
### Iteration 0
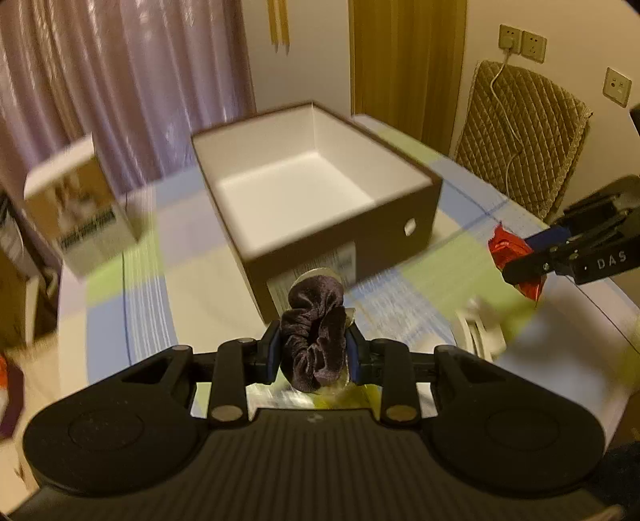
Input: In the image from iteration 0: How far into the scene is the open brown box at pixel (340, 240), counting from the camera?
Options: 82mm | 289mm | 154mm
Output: 289mm

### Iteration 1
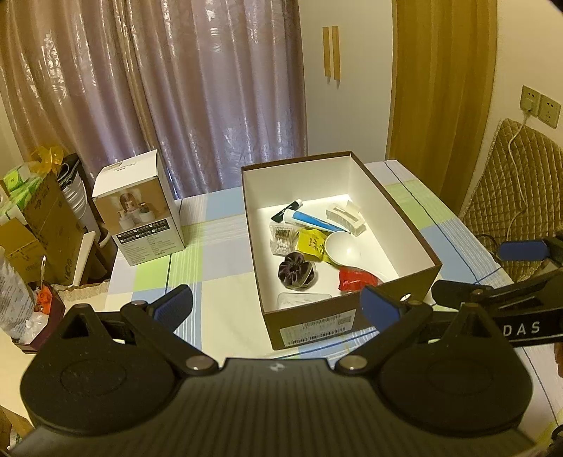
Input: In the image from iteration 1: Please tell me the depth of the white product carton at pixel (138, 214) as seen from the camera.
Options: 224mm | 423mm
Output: 423mm
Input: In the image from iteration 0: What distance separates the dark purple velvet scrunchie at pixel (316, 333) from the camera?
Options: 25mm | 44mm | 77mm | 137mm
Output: 137mm
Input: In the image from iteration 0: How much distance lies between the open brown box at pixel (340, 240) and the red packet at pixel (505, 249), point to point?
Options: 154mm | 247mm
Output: 154mm
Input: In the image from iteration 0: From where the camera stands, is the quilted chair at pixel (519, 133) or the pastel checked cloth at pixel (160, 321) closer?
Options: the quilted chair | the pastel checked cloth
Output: the pastel checked cloth
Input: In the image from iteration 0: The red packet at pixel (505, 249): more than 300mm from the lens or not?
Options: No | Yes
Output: No
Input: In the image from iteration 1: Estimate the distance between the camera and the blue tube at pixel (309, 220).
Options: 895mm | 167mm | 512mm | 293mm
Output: 512mm
